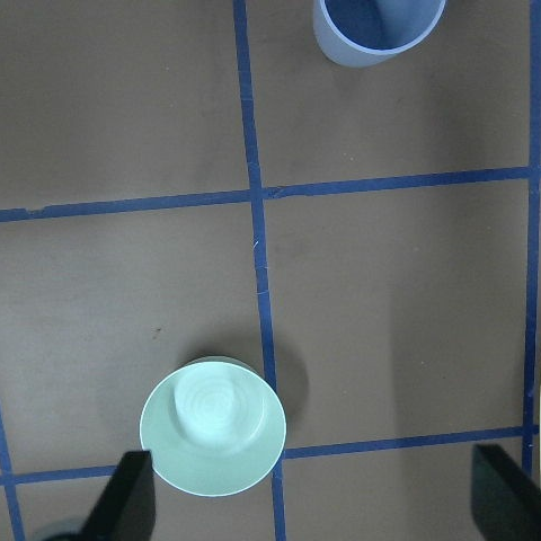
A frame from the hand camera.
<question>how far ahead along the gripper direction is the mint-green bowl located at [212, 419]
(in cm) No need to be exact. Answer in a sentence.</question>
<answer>The approach depth from the fingertips to the mint-green bowl located at [212, 419] is about 30 centimeters.</answer>
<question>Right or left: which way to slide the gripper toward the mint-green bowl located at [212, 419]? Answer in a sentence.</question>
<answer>With respect to the fingers, the mint-green bowl located at [212, 419] is located on the left.</answer>
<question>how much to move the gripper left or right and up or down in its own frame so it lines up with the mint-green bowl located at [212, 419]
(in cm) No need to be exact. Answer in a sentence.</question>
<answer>To center the mint-green bowl located at [212, 419] on the tool axis, the gripper moves 7 centimeters left and 11 centimeters down.</answer>
